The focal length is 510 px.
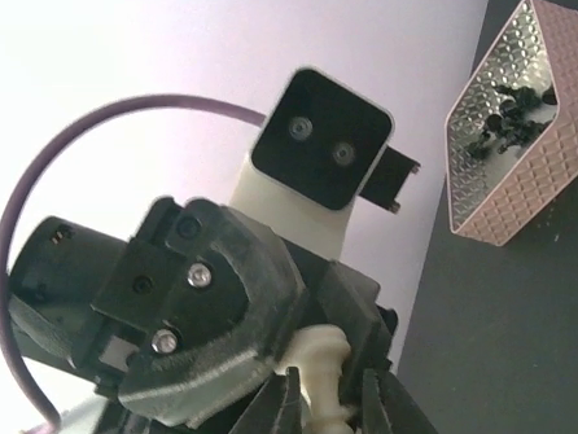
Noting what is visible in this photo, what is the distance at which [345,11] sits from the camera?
73.1 centimetres

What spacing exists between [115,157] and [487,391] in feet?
1.79

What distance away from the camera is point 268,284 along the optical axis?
105mm

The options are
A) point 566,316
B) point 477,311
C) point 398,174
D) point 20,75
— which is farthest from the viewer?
point 20,75

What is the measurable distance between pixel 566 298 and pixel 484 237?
0.12 m

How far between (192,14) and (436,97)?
0.37 metres

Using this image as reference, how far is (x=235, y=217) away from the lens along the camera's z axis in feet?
0.50

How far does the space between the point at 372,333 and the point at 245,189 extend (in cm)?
9.7

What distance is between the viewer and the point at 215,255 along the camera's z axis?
0.15 meters

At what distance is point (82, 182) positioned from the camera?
704 mm

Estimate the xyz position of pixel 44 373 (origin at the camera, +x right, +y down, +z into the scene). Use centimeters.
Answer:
(-30.0, 19.3, 63.4)

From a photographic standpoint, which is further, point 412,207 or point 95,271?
point 412,207

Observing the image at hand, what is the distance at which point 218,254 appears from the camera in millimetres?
154

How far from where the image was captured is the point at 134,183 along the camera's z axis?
0.71 m

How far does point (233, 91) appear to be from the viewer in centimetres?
72.0

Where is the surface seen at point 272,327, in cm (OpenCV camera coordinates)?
(-0.3, 2.1, 9.5)

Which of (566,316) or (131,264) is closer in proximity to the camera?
(131,264)

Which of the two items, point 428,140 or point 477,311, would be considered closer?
point 477,311

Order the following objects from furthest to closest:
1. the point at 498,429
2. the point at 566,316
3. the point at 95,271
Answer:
1. the point at 498,429
2. the point at 566,316
3. the point at 95,271

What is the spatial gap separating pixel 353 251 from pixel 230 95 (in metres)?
0.28

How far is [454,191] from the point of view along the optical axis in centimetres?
52.7

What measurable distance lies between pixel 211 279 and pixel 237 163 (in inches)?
22.74

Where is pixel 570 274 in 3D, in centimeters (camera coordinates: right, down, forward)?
(21.3, 4.3, 37.0)
